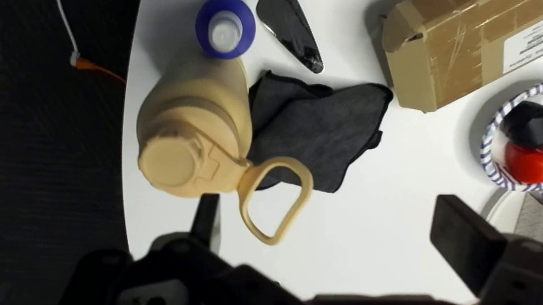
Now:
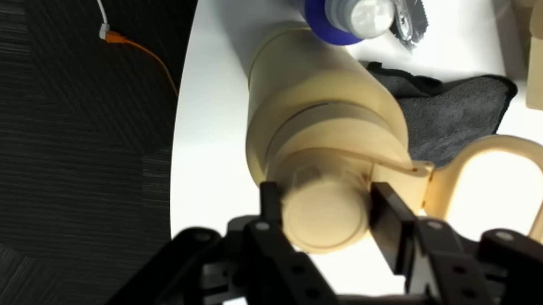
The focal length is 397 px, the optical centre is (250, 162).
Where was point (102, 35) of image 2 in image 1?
[73, 63]
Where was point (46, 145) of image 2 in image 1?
[22, 167]
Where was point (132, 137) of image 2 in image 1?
[104, 156]
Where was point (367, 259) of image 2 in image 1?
[296, 242]
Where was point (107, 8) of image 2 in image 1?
[78, 38]
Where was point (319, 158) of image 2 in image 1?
[180, 126]
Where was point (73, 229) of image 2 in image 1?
[50, 248]
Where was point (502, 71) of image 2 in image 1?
[383, 81]
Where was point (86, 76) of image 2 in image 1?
[59, 101]
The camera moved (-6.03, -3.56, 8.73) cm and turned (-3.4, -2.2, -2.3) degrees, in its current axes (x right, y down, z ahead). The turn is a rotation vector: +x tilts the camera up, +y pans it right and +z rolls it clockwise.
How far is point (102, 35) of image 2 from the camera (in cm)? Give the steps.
Same point in image 1: (73, 63)
Lens distortion: small
With the camera's turn undone = (73, 63) rotated by (3.4, 2.2, 2.3) degrees = (93, 33)
Shift in x = 93 - 102 = -9 px, too small to triangulate
Depth ≈ 108.2 cm
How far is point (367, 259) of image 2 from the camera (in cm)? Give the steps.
Same point in image 1: (296, 242)
Lens distortion: small
With the camera's turn undone = (296, 242) rotated by (3.4, 2.2, 2.3) degrees = (308, 220)
Shift in x = 308 - 367 = -59 px
Pixels from centre = 308 - 250 = 58 px
Depth = (focal length × move right - pixels from centre × move ahead) / shift = (397 × (-6.03) - 58 × 8.73) / (-59) = (-2393.91 - 506.34) / (-59) = -2900.25 / (-59) = 49.2 cm
